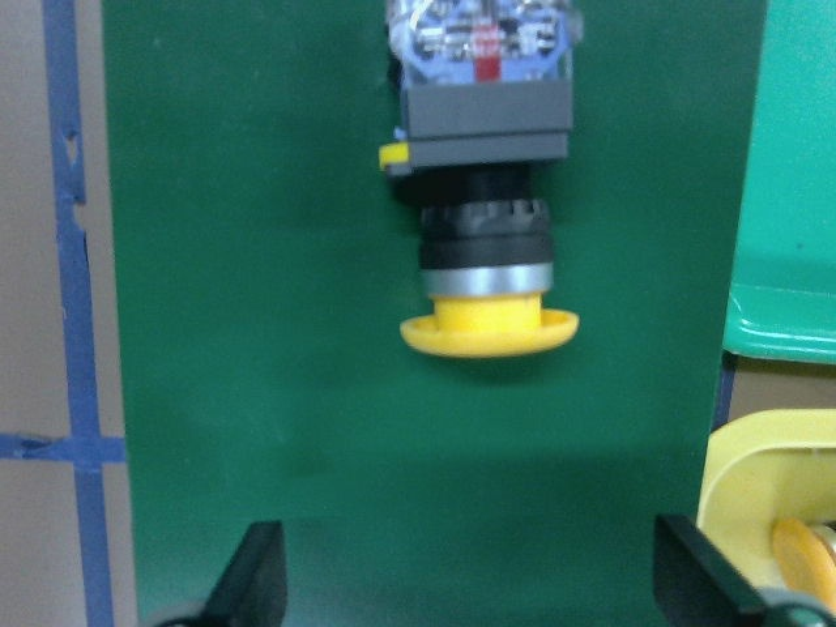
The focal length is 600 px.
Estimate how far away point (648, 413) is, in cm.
15.9
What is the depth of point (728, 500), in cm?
24.2
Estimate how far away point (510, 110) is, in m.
0.119
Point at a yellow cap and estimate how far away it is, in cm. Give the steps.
Position in the image: (494, 325)
Endpoints: (401, 330), (577, 322)
Apparent size = sqrt((577 - 401)**2 + (330 - 322)**2) = 176 px
Actual size ~ 4.1 cm
Distance from the camera = focal length * actual size / apparent size = 600 * 4.1 / 176 = 14.0 cm
